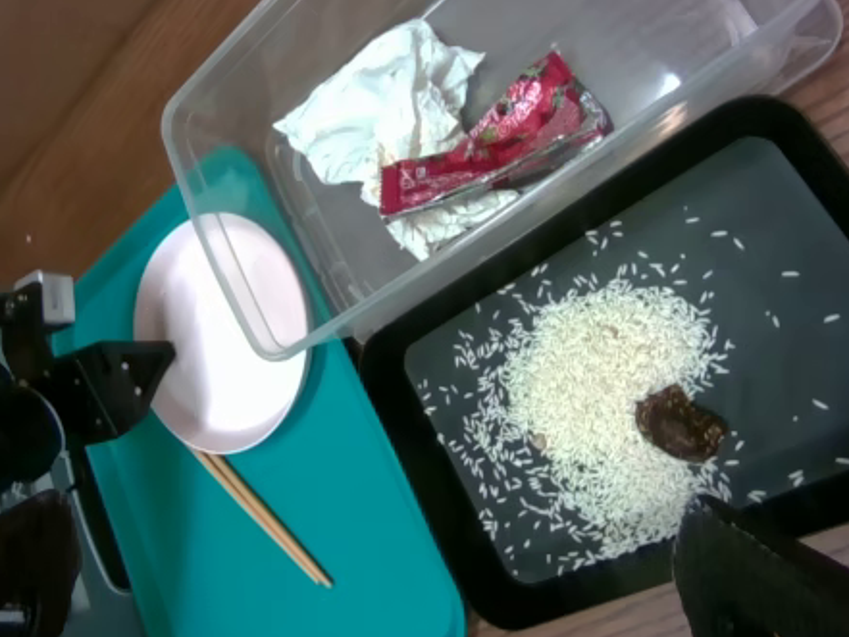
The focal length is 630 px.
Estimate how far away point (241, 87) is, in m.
0.399
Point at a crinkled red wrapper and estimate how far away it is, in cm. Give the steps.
Position in the image: (547, 116)
Opposite edges: (404, 214), (583, 91)
Size in pixels = √((583 - 404)² + (214 - 91)²) = 217 px
Physical size ≈ 11.9 cm
Depth = focal length · physical size / size in pixels = 630 · 11.9 / 217 = 34.5 cm
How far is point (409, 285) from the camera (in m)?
0.330
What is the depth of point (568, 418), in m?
0.361
